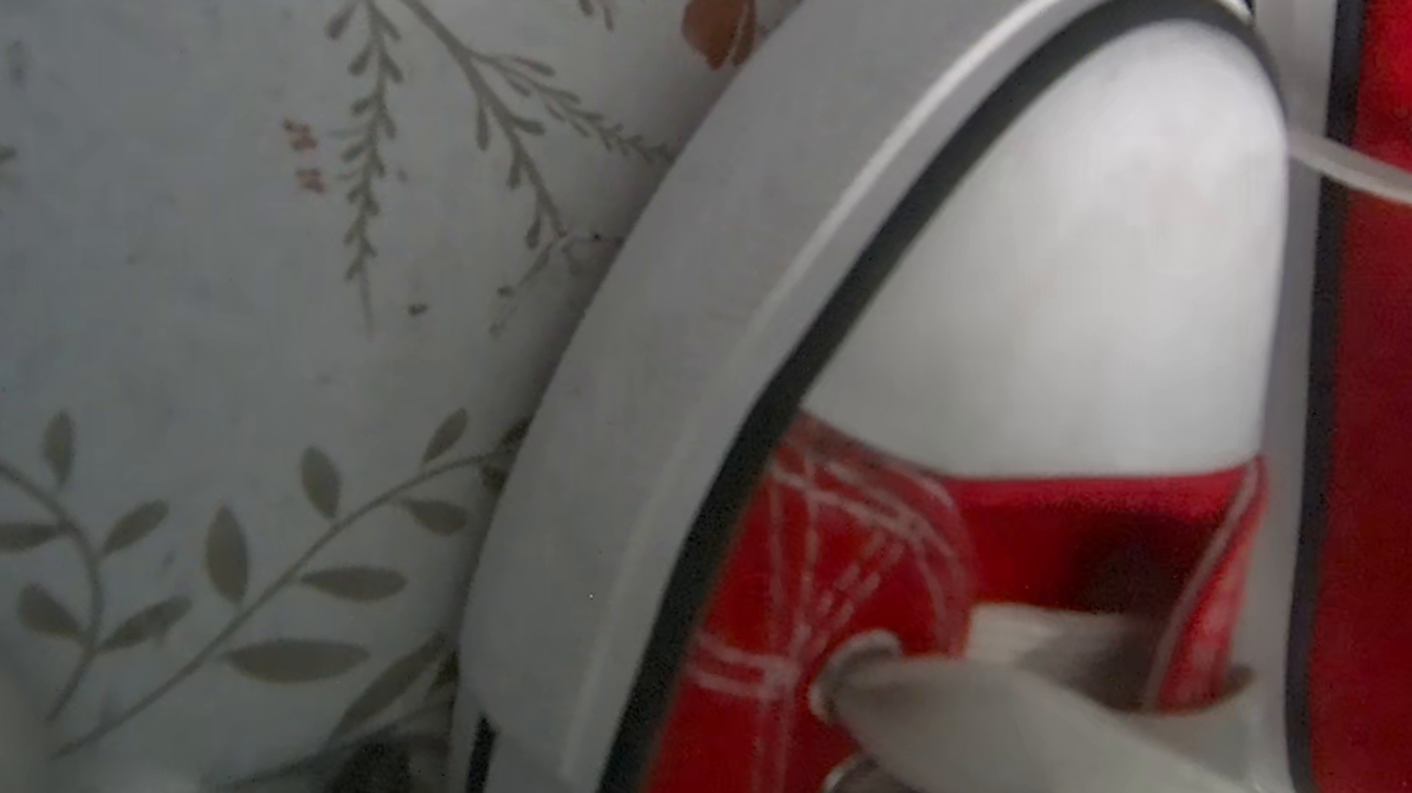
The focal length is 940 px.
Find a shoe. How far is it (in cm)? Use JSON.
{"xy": [884, 493], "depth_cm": 8.0}
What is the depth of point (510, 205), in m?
0.097
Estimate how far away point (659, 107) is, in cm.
10.5
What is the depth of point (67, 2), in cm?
7.4
